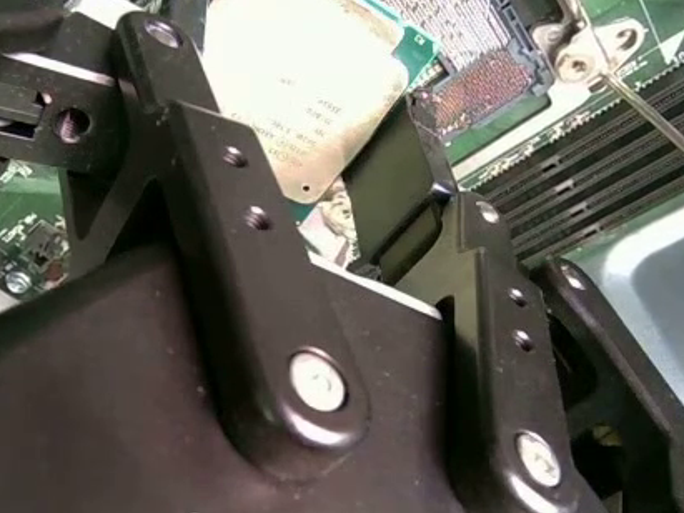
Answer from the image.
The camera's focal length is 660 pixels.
**Question:** For this image, determine the depth of point <643, 393>.
**Answer:** 0.111 m

**Question:** i need the depth for point <460, 270>
**Answer:** 0.114 m

**Question:** So how far away from us is point <337, 413> in this picture?
**Answer:** 0.068 m

**Question:** Point <453, 44> — depth?
**Answer:** 0.166 m

**Question:** Is it point <565, 32> or point <114, 205> that's farther from the camera?
**Answer:** Point <565, 32>

**Question:** Checking: how far is point <210, 265> from my camera right now?
**Answer:** 0.077 m

**Question:** In the actual world, point <643, 393> is how far from point <565, 32>?
**Answer:** 0.095 m

